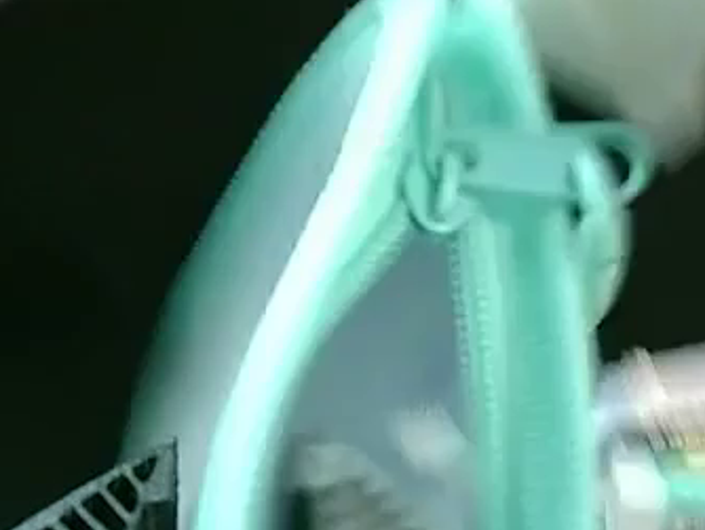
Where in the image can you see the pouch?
[351, 355]

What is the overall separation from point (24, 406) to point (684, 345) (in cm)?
19.7

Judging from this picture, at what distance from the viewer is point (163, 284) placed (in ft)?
1.007

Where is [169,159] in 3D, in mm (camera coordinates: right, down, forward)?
(-63, -36, 327)

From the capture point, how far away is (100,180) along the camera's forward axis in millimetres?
323

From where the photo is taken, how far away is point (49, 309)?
0.303m

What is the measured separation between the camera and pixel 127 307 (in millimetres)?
303

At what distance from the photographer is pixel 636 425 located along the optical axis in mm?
273

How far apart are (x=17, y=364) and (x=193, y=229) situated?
2.82 inches

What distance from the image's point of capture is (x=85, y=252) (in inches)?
12.27

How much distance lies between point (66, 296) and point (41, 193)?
4.0cm

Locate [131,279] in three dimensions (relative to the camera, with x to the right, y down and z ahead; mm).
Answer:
(-72, 5, 308)

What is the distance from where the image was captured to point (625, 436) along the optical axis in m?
0.272

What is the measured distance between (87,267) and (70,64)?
0.081 metres

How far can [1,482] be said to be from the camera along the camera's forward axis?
0.277m
